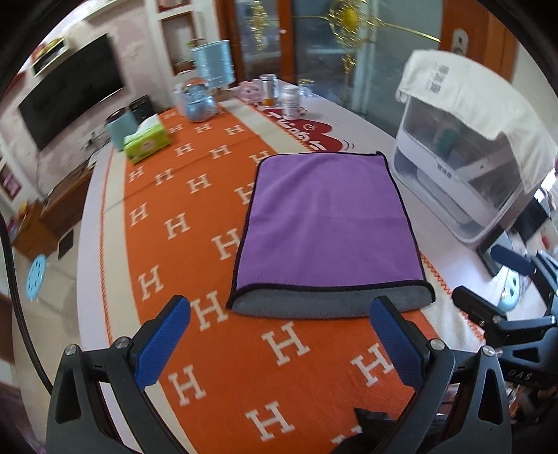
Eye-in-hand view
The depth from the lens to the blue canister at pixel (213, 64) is 552 mm.
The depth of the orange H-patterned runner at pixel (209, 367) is 234 mm.
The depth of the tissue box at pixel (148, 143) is 488 mm.
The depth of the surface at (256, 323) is 266 mm.
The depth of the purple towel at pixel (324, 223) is 341 mm.
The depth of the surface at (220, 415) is 195 mm.
